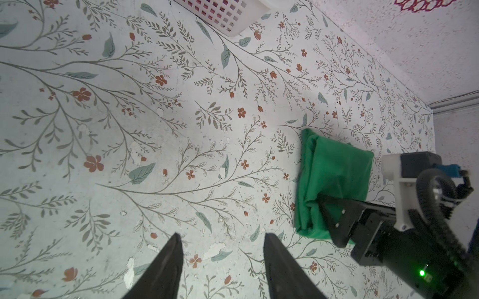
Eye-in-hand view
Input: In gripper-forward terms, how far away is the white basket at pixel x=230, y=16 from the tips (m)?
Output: 0.216 m
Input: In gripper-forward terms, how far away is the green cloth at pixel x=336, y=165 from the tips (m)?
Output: 0.184 m
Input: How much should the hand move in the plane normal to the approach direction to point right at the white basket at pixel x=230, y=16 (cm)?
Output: right by 1.0 cm; up by 13.6 cm
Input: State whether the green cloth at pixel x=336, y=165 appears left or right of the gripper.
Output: right
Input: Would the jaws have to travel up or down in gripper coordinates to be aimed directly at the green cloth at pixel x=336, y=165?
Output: down
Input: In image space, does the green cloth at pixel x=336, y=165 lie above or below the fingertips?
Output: above
